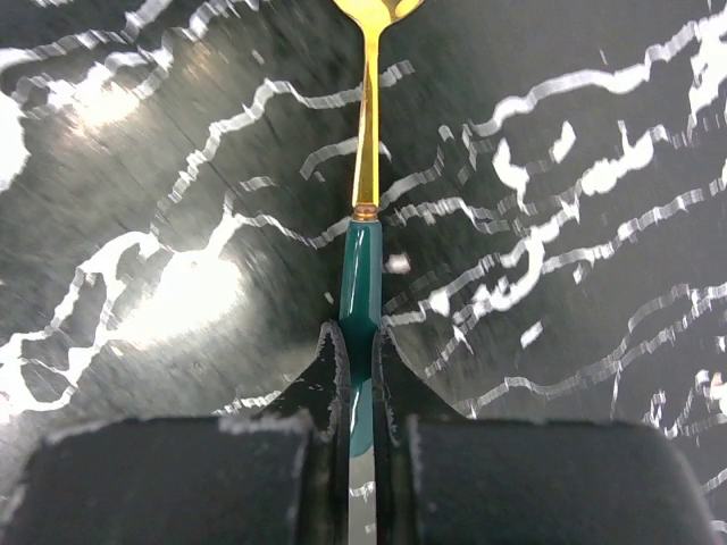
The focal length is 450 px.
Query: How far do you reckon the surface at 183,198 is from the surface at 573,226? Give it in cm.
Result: Just about 13.1 centimetres.
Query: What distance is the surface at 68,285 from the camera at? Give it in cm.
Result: Somewhere near 13.5 centimetres.
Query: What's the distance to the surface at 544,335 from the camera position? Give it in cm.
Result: The surface at 544,335 sits about 16.8 centimetres away.
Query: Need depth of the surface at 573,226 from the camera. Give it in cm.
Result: Around 15.7 centimetres.
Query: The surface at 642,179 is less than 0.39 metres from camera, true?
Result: yes
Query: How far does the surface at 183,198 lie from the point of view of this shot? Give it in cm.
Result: 13.3 centimetres, roughly.
